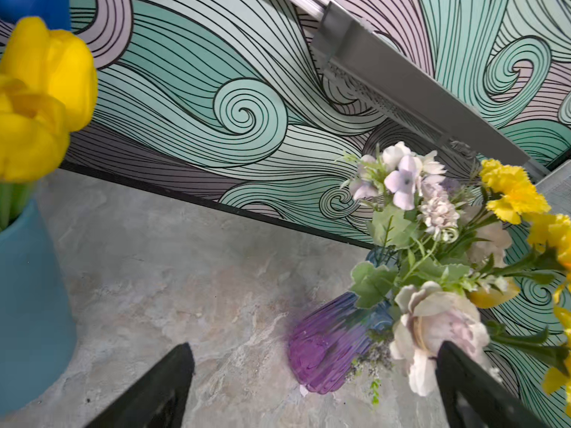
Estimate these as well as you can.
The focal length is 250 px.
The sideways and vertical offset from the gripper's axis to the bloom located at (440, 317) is 8 centimeters to the right and 4 centimeters down.
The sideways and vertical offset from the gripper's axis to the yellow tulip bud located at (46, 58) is 12 centimeters to the left and 9 centimeters up.
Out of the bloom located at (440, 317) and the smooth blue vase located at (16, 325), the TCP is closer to the bloom.
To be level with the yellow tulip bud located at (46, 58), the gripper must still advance 7 centimeters.
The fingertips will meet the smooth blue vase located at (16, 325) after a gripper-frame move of 21 centimeters to the left, 6 centimeters down and 6 centimeters forward.
